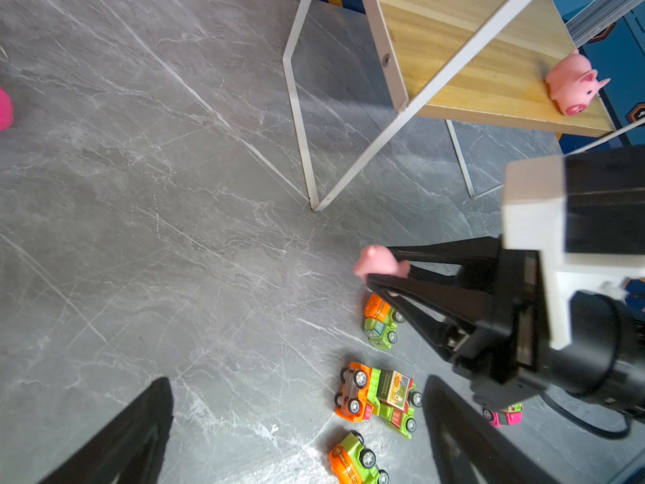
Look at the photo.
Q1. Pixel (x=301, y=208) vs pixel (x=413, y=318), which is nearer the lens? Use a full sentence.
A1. Between pixel (x=301, y=208) and pixel (x=413, y=318), the one that comes first in depth is pixel (x=413, y=318).

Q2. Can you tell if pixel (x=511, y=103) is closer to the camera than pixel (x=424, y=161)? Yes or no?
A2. Yes

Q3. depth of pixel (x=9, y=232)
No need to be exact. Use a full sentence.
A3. Relative to the camera, pixel (x=9, y=232) sits at a depth of 19 cm.

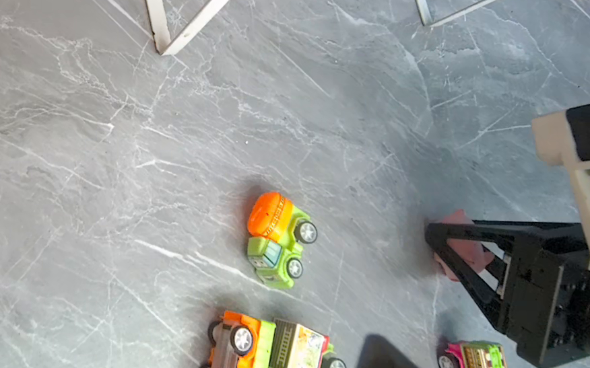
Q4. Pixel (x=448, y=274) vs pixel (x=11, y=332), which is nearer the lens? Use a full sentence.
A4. Between pixel (x=448, y=274) and pixel (x=11, y=332), the one that comes first in depth is pixel (x=11, y=332).

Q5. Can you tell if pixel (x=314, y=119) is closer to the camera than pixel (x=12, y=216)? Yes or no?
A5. No

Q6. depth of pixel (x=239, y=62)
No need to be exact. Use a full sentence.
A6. Relative to the camera, pixel (x=239, y=62) sits at a depth of 33 cm.

